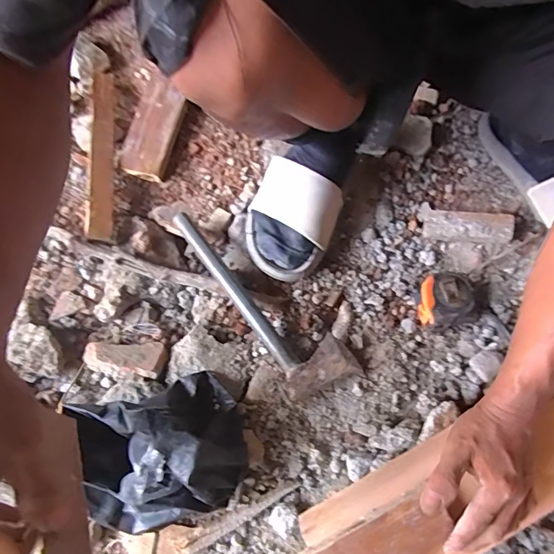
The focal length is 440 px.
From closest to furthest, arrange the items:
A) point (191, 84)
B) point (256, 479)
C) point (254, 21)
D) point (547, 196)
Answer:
point (254, 21) < point (191, 84) < point (256, 479) < point (547, 196)

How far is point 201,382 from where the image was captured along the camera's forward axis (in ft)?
1.660

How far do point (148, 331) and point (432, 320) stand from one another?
34.5cm

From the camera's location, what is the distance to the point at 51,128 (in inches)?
13.18

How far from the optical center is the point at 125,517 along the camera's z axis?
427 millimetres

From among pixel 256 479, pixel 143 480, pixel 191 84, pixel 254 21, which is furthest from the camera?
pixel 256 479

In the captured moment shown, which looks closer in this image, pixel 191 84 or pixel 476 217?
pixel 191 84

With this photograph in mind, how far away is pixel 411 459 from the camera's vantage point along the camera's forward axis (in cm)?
40.3

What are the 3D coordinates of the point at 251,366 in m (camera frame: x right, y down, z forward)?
(-0.029, 0.112, 0.525)

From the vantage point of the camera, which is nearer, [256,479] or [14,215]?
[14,215]

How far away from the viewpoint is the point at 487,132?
650mm

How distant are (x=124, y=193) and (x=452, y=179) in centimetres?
45.1

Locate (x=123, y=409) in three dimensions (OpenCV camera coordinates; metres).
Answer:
(-0.145, 0.130, 0.417)

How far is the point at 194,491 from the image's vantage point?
40.4 centimetres

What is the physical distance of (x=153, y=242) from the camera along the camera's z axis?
60.5 cm

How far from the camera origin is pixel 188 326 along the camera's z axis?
0.560 m

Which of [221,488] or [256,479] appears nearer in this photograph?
[221,488]

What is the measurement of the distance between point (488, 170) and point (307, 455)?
0.461m

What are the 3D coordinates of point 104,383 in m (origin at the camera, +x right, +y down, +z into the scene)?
(-0.200, 0.130, 0.521)

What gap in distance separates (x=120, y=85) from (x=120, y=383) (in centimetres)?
45.0

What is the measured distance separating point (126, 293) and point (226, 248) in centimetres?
13.8

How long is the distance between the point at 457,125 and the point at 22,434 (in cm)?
65.7

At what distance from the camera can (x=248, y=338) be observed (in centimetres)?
55.2
